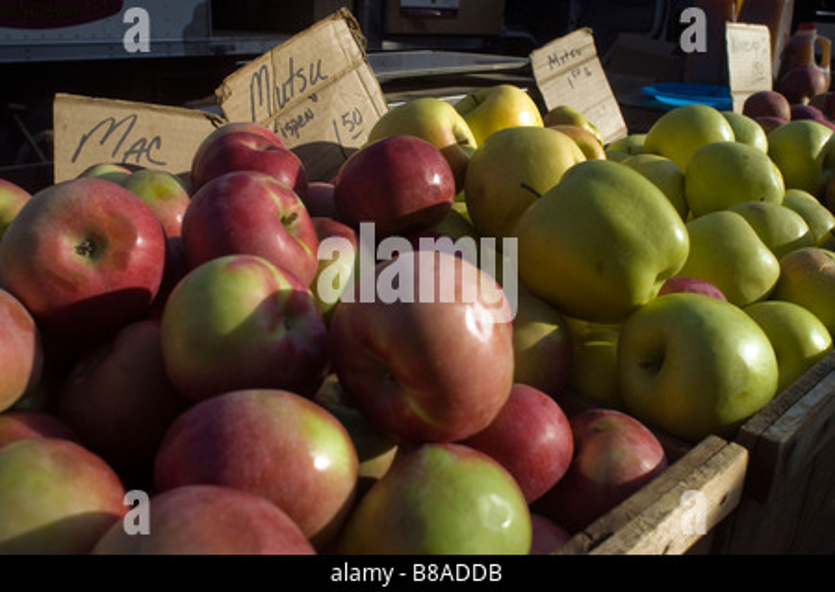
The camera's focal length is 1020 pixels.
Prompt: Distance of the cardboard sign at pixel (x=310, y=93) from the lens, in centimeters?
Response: The depth of the cardboard sign at pixel (x=310, y=93) is 83.7 centimeters.

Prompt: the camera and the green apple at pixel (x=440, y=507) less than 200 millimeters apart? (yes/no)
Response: no

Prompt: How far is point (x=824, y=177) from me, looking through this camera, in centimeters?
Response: Seen from the camera, point (x=824, y=177) lies at a depth of 94.5 centimeters.

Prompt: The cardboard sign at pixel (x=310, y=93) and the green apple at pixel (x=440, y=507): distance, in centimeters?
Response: Measured point to point, the cardboard sign at pixel (x=310, y=93) and the green apple at pixel (x=440, y=507) are 50.1 centimeters apart.

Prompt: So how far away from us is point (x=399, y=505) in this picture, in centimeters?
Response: Seen from the camera, point (x=399, y=505) lies at a depth of 41.8 centimeters.

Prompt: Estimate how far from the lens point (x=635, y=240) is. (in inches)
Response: Looking through the camera, point (x=635, y=240) is about 22.3 inches away.

